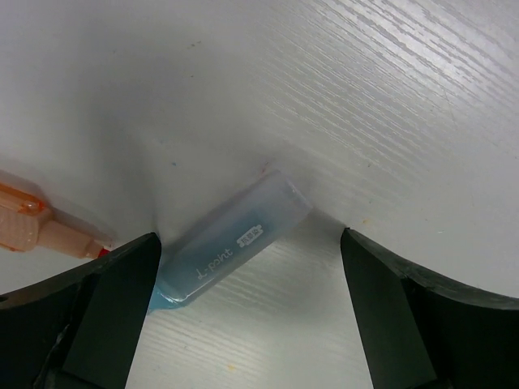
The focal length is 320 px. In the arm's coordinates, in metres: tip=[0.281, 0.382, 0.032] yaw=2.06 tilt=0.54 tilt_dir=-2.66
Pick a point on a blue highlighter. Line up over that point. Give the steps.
Blue highlighter: at (269, 208)
Where the gripper would land: (249, 238)
Error right in the picture: about 0.010 m
Error up in the picture: about 0.015 m
Picture right, in the arm's axes = (cos(yaw), sin(yaw)) = (cos(2.06), sin(2.06)) = (-0.470, 0.883)
Picture up, in the arm's axes = (-sin(yaw), cos(yaw)) = (-0.883, -0.470)
Move = error right * picture right + error up * picture up = 0.010 * (-0.470, 0.883) + 0.015 * (-0.883, -0.470) = (-0.018, 0.002) m
New position = tip + move = (0.281, 0.382) + (-0.018, 0.002) = (0.263, 0.384) m
Distance to move = sqrt((-0.018)^2 + 0.002^2) = 0.018 m
Lined up before the move (within 0.02 m)? 0.018 < 0.02, so yes
